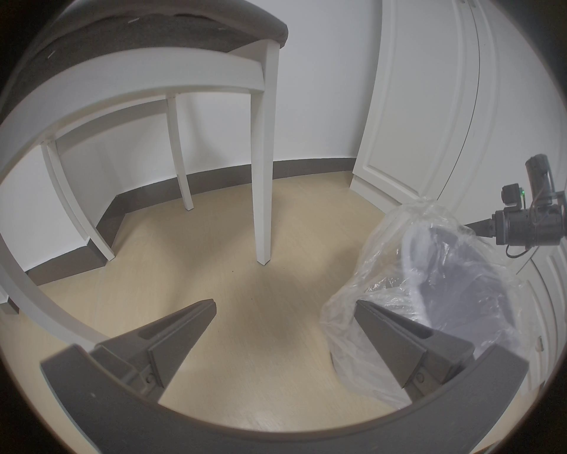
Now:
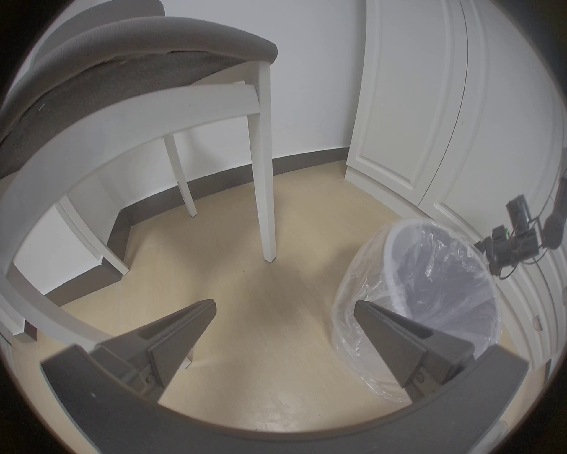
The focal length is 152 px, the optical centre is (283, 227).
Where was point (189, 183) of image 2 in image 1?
[188, 176]
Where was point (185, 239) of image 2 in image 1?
[177, 232]
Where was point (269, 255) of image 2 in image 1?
[262, 257]
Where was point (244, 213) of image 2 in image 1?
[241, 212]
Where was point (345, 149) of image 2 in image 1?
[352, 159]
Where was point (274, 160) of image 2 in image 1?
[277, 162]
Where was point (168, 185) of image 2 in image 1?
[168, 176]
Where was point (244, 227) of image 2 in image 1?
[240, 225]
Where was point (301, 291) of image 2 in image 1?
[294, 299]
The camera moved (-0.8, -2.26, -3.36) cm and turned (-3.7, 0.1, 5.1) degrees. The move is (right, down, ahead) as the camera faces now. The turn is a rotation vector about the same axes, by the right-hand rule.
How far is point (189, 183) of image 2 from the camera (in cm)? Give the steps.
In image 1: (188, 176)
Lens distortion: too large to triangulate
Depth ~ 56.7 cm
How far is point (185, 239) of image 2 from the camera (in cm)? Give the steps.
In image 1: (177, 232)
Lens distortion: too large to triangulate
Depth ~ 46.4 cm
